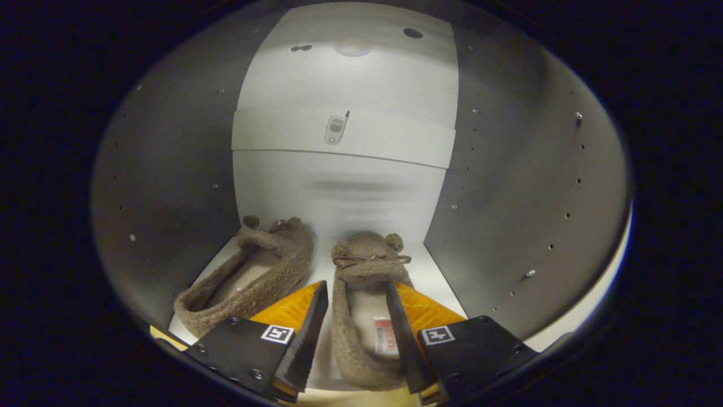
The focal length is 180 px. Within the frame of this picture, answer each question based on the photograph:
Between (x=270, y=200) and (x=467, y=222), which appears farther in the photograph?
(x=270, y=200)

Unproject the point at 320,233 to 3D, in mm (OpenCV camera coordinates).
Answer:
(-78, 45, 311)

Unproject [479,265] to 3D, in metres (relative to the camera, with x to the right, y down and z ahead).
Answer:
(0.128, 0.070, 0.172)

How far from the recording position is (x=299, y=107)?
21.3cm

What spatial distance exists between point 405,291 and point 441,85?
0.320 meters

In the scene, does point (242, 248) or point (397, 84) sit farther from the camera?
point (397, 84)

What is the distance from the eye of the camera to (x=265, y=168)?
249 millimetres

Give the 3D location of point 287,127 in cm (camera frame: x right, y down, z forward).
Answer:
(-11.3, -13.8, 22.4)

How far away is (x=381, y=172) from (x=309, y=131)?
12.7cm

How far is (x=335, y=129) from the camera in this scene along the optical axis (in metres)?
0.234

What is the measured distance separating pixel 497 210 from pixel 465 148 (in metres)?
0.115

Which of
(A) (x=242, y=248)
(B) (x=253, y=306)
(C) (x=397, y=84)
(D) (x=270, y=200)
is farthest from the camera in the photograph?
(D) (x=270, y=200)

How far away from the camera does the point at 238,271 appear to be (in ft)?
0.513

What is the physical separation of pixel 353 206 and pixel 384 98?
19.5 cm

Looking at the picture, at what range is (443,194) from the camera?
27.6cm

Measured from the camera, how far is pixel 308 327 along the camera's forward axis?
7.8cm

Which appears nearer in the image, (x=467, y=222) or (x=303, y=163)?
(x=467, y=222)

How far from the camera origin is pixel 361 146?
9.77 inches

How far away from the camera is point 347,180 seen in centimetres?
27.0

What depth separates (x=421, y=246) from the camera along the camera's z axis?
0.320 m

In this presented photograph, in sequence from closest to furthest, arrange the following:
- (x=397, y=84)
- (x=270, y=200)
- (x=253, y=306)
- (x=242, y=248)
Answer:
1. (x=253, y=306)
2. (x=242, y=248)
3. (x=397, y=84)
4. (x=270, y=200)

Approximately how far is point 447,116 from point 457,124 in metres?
0.021

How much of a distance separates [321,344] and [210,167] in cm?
27.9
